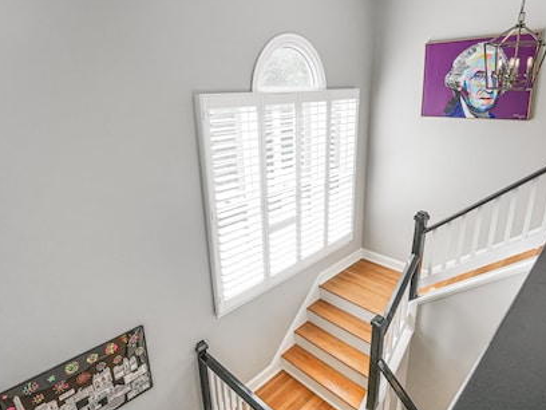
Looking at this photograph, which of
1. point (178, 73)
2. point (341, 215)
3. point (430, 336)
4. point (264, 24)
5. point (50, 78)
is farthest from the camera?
point (341, 215)

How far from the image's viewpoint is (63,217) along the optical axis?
1.80m

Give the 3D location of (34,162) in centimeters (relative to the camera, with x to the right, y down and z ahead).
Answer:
(-111, -20, 167)

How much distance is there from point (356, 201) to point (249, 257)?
1.65m

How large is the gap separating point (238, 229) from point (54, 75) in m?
1.46

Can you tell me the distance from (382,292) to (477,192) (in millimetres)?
1344

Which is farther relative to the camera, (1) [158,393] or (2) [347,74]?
(2) [347,74]

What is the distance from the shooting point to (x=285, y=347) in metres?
3.39

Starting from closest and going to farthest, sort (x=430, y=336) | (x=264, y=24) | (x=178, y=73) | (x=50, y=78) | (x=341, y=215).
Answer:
(x=50, y=78) → (x=178, y=73) → (x=264, y=24) → (x=430, y=336) → (x=341, y=215)

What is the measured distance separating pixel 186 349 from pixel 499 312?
90.3 inches

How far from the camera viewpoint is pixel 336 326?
3310 mm

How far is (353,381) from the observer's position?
9.96 feet

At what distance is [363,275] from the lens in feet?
12.7

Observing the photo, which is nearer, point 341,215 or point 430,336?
point 430,336

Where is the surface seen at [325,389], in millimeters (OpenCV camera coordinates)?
(460, 1571, 3019)

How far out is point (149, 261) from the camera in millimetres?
2203

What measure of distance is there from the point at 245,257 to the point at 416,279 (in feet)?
5.07

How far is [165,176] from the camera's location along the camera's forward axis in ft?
7.06

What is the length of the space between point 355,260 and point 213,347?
80.6 inches

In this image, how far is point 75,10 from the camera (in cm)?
166

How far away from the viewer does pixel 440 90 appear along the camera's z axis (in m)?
3.18

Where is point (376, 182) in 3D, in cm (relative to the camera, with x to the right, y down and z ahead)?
(118, -25, 391)

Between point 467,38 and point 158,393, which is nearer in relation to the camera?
point 158,393
